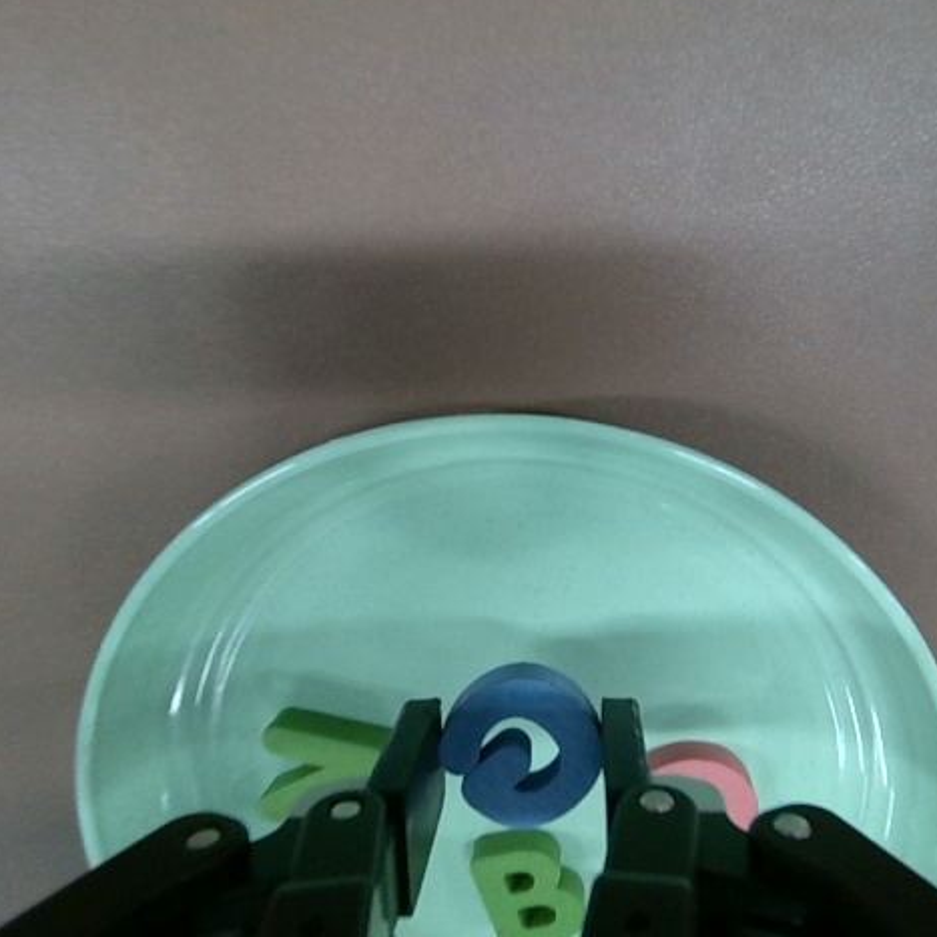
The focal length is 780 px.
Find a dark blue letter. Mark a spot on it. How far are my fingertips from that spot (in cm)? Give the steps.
Where the fingertips would meet: at (519, 741), depth ≈ 16.4 cm
Dark blue letter: at (516, 741), depth ≈ 15.0 cm
Ahead = object depth − fingertip depth = 15.0 − 16.4 = -1.4 cm
Right of the fingertips ≈ 0.0 cm
Down from the fingertips ≈ -0.5 cm
Total distance = √(ahead² + right² + down²) = √((-1.4)² + 0.0² + (-0.5)²) = 1.5 cm
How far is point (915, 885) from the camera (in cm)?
9.6
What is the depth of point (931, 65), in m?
0.150
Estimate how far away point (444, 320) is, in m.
0.169
